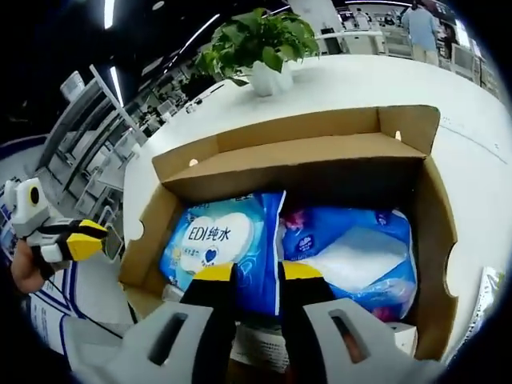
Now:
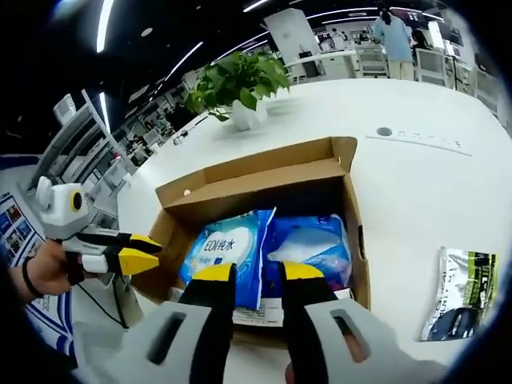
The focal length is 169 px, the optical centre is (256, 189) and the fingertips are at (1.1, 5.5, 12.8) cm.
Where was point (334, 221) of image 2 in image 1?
[399, 221]
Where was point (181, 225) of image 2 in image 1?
[182, 204]
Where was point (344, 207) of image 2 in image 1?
[416, 204]
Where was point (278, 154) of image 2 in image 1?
[311, 120]
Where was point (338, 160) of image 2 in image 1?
[394, 136]
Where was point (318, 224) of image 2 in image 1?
[377, 224]
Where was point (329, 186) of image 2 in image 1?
[393, 170]
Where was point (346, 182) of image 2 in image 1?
[429, 169]
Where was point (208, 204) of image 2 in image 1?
[216, 180]
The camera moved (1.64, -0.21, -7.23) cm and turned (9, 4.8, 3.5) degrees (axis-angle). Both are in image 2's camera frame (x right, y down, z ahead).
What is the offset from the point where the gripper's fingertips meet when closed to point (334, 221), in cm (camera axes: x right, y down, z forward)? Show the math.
In image 1: (399, 221)
Lens distortion: too large to triangulate
Depth ≈ 16.3 cm
Right of the camera ≈ 8.2 cm
Down from the camera ≈ 3.4 cm
From the fingertips = (right, down, depth) - fingertips = (8.2, 3.4, 16.3) - (1.1, 5.5, 12.8) = (7.1, -2.1, 3.5) cm
Would closing now pinch that exact spot? no
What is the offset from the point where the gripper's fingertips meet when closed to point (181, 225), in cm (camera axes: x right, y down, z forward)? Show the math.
In image 1: (182, 204)
Lens distortion: too large to triangulate
Depth ≈ 29.0 cm
Right of the camera ≈ -14.2 cm
Down from the camera ≈ 6.8 cm
From the fingertips = (right, down, depth) - fingertips = (-14.2, 6.8, 29.0) - (1.1, 5.5, 12.8) = (-15.3, 1.3, 16.2) cm
Would closing now pinch that exact spot? no
